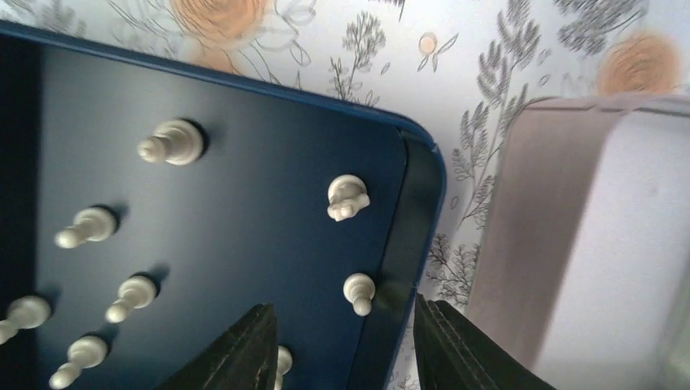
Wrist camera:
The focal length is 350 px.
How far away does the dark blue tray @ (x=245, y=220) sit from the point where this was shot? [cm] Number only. 16.5
